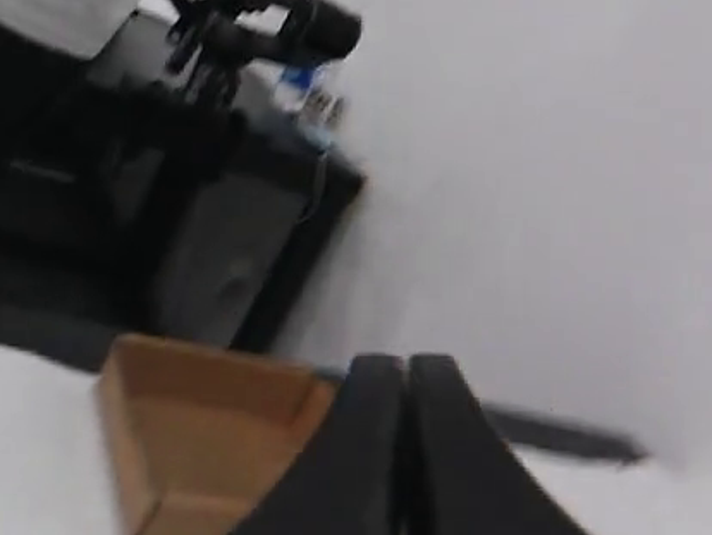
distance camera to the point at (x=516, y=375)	112.1 centimeters
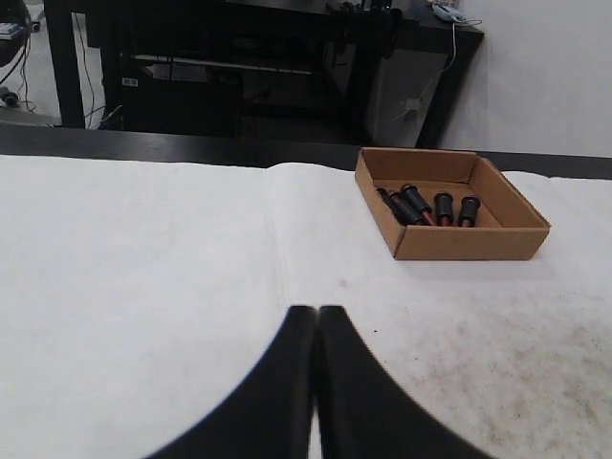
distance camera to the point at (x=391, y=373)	34.0 centimeters
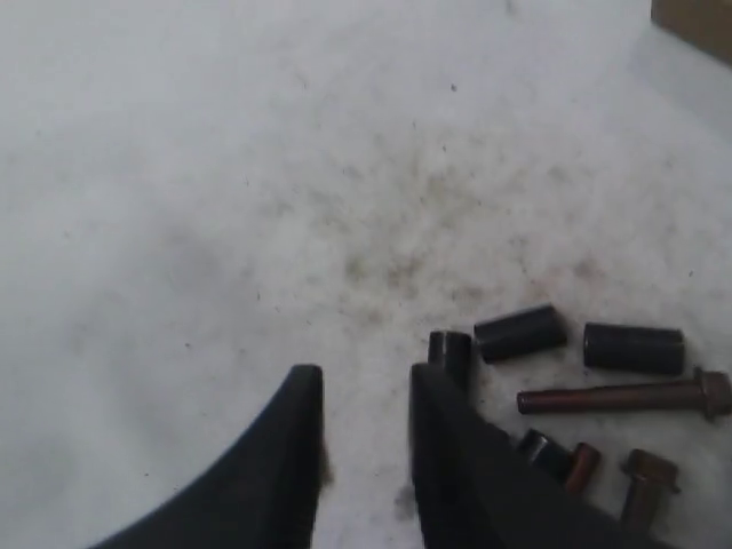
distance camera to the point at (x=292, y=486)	8.0 centimeters
